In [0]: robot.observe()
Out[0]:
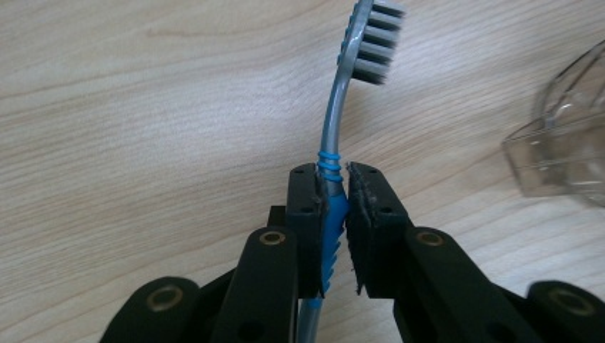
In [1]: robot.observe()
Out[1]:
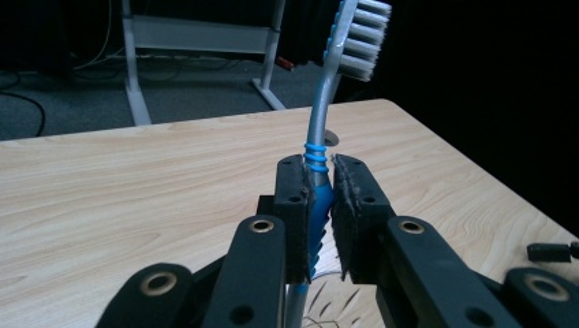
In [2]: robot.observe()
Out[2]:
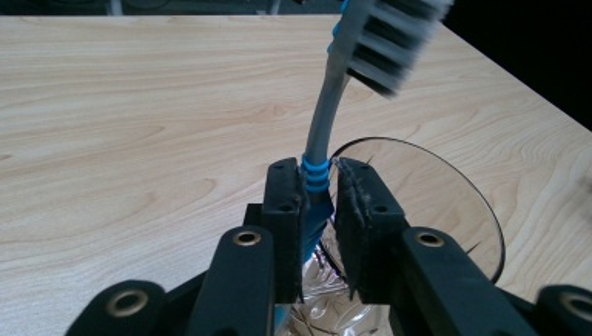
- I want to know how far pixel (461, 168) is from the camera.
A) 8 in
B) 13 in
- B) 13 in
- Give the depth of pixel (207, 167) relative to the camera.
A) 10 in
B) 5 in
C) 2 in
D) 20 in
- A) 10 in
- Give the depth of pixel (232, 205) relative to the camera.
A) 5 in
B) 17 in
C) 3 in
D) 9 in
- D) 9 in
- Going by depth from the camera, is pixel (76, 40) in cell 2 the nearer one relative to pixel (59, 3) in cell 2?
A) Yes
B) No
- A) Yes
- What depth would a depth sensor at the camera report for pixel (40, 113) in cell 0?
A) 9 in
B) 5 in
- B) 5 in
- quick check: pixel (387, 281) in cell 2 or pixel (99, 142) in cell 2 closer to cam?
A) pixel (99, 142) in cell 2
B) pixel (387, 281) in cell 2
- B) pixel (387, 281) in cell 2
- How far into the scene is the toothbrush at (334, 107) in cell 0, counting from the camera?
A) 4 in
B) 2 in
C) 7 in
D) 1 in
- A) 4 in
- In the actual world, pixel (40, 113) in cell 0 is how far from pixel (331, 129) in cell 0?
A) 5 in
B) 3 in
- A) 5 in
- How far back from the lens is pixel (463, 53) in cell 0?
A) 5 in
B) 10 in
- A) 5 in
